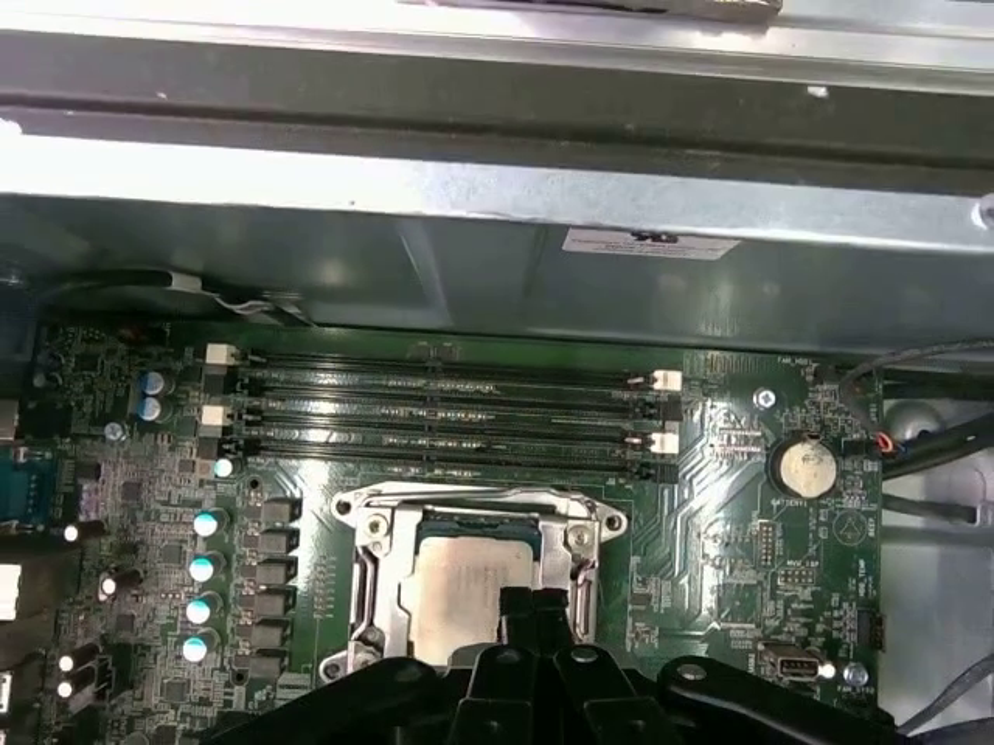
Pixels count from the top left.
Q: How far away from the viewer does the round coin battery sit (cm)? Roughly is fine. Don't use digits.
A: twenty-one centimetres
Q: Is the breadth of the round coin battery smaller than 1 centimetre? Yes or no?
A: no
